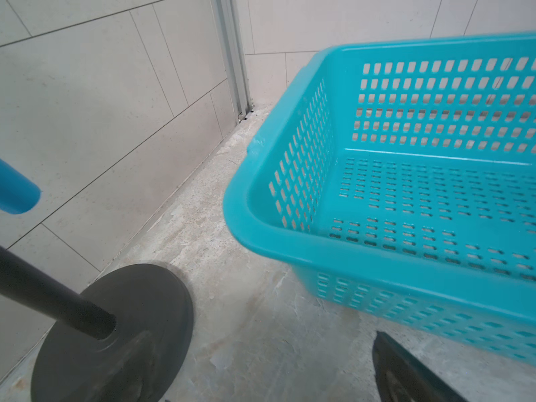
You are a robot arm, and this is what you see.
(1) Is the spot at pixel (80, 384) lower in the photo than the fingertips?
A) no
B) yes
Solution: B
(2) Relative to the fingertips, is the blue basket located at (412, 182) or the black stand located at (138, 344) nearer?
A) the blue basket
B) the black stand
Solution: B
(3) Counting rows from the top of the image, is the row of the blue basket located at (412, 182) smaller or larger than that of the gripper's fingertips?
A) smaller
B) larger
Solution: A
